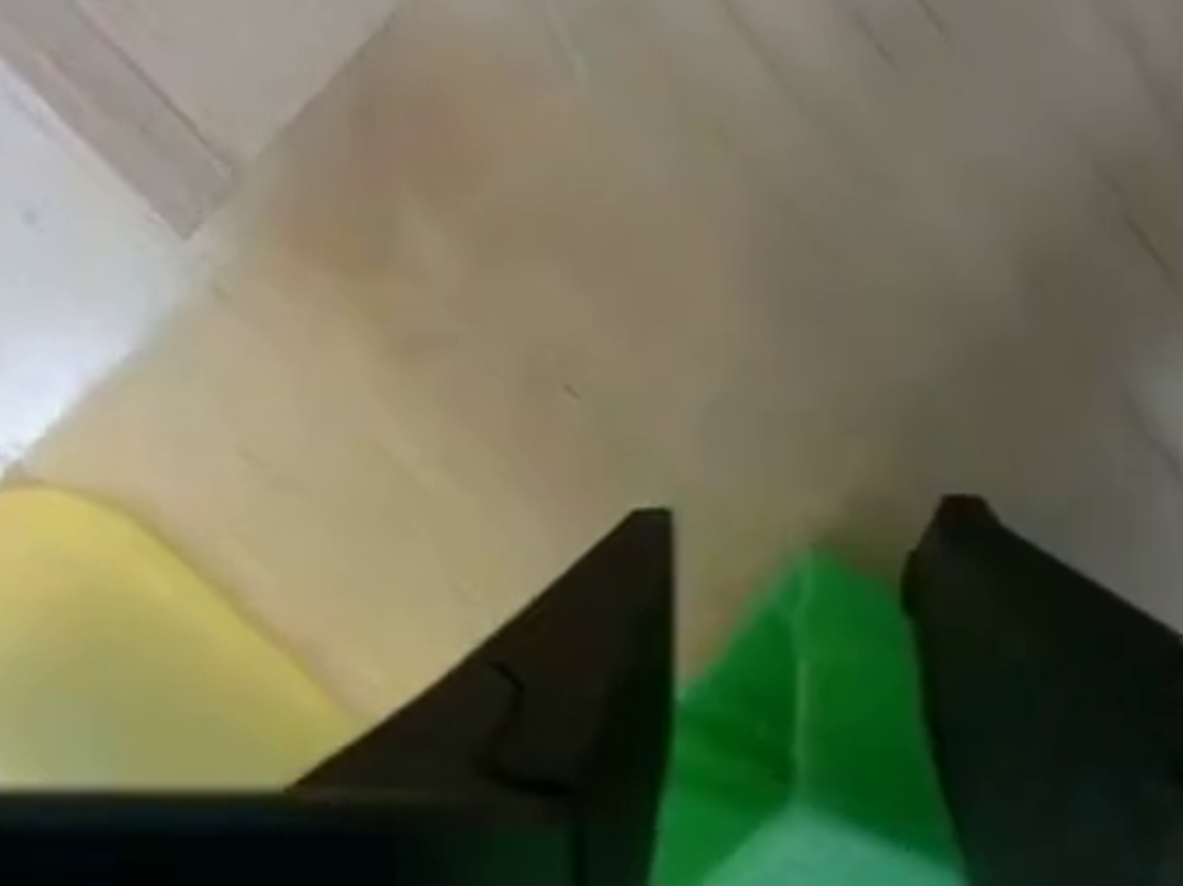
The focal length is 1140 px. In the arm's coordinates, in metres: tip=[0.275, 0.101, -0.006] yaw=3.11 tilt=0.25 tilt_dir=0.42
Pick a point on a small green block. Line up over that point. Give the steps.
Small green block: at (806, 758)
Going straight down, the gripper lands at: (799, 511)
Gap right in the picture ≈ 0.005 m
Gap up in the picture ≈ -0.005 m
Picture right, in the arm's axes = (cos(yaw), sin(yaw)) = (cos(3.11), sin(3.11)) = (-1.000, 0.032)
Picture up, in the arm's axes = (-sin(yaw), cos(yaw)) = (-0.032, -1.000)
Move = gap right × picture right + gap up × picture up = 0.005 × (-1.000, 0.032) + (-0.005) × (-0.032, -1.000) = (-0.005, 0.005) m
Target = tip + move = (0.275, 0.101) + (-0.005, 0.005) = (0.270, 0.106) m
Length of the move = √((-0.005)² + 0.005²) = 0.007 m
Lined up already (within 0.02 m)? 0.007 < 0.02, so yes
